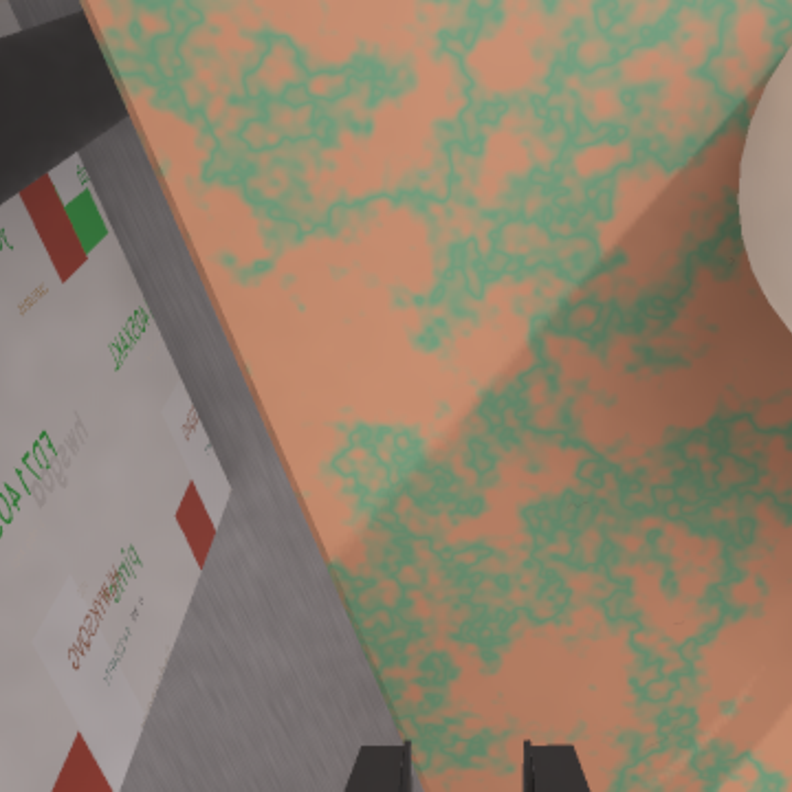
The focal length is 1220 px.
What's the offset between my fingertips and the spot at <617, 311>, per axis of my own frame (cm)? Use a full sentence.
Along the gripper's own axes, the spot at <617, 311> is offset from the fingertips by 2.9 centimeters to the right, 3.0 centimeters up and 10.3 centimeters forward.

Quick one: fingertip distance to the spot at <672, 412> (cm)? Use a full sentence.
Distance from the claw tips to the spot at <672, 412> is estimated at 11.1 centimeters.

